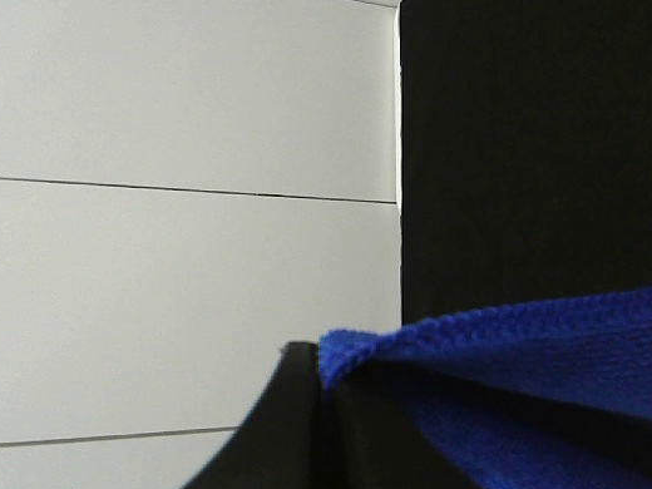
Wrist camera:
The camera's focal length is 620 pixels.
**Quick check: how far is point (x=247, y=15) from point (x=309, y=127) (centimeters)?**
22.3 cm.

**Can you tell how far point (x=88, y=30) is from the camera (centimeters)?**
98.9 cm.

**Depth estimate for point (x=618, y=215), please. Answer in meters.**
0.688 m.

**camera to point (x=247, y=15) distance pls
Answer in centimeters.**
108.8 cm.

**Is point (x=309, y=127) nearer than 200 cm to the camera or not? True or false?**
True.

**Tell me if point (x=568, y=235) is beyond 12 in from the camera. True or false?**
True.

